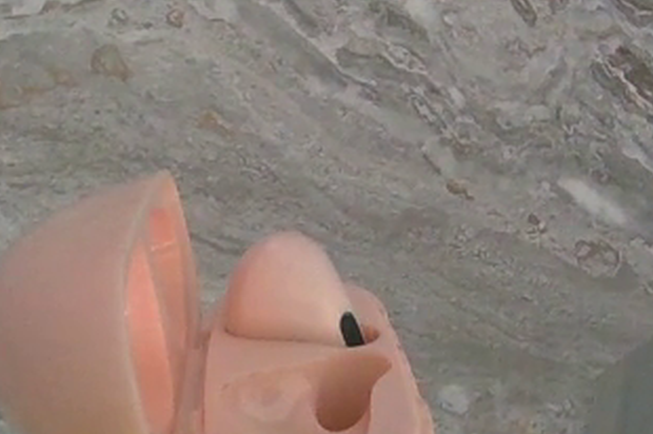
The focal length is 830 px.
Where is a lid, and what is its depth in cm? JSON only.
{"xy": [89, 312], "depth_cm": 6.4}
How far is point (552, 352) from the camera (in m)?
0.301
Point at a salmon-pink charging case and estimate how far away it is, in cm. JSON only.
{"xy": [304, 424], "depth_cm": 7.1}
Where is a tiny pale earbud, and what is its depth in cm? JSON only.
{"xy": [285, 291], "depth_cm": 8.4}
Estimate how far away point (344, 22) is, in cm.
34.4
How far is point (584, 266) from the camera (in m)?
0.325
